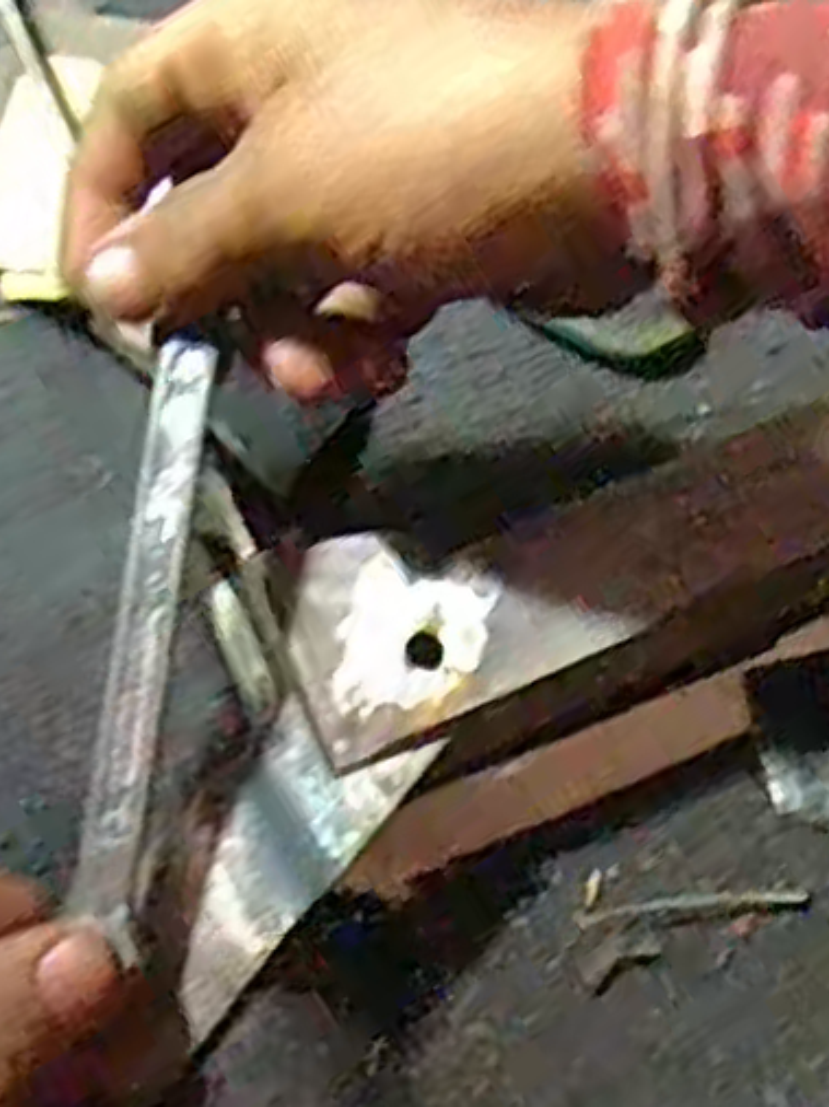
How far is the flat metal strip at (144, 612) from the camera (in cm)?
28.2
